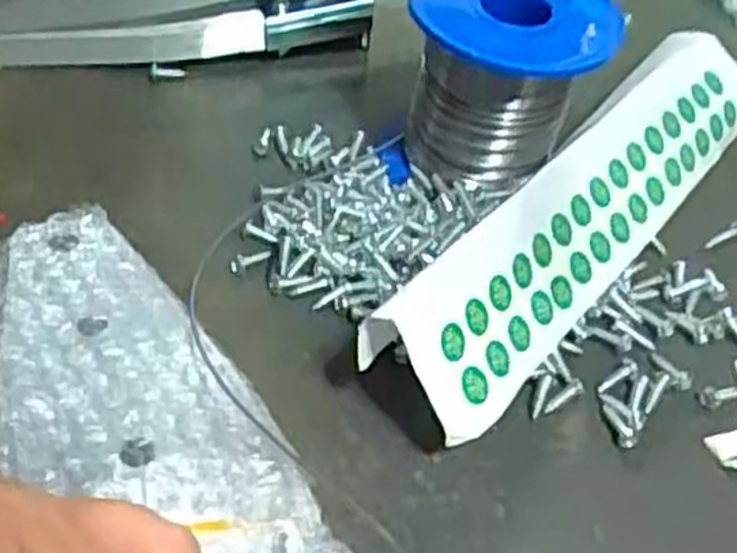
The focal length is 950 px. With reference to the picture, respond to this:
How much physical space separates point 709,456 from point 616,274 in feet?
0.209

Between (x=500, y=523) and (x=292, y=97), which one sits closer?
(x=500, y=523)

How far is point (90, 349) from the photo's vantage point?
0.240 meters

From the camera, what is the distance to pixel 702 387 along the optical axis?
11.25 inches

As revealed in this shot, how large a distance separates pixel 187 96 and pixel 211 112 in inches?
0.54

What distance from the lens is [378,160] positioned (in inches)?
13.29

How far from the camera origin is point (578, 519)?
0.253 m

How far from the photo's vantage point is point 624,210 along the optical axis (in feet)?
1.038

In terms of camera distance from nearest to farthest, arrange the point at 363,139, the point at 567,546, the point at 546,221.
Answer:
the point at 567,546 → the point at 546,221 → the point at 363,139

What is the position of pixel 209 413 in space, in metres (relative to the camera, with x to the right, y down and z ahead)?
(-0.039, 0.033, 0.227)

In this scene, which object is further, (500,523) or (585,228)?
(585,228)

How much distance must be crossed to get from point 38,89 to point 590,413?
0.229 meters

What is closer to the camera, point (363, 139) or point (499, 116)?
point (499, 116)

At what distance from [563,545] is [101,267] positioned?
14.4cm

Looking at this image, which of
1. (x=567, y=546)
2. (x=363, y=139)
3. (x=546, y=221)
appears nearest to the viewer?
(x=567, y=546)

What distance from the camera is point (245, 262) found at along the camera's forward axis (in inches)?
11.58

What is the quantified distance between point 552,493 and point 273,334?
90mm

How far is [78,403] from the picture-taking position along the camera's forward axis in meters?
0.226

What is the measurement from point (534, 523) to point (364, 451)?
4.7 centimetres

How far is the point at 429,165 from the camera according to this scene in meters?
0.327

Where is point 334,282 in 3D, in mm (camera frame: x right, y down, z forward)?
(-11, 2, 292)

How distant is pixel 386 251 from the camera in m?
0.298

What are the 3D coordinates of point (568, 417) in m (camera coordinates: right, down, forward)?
(0.055, 0.039, 0.271)
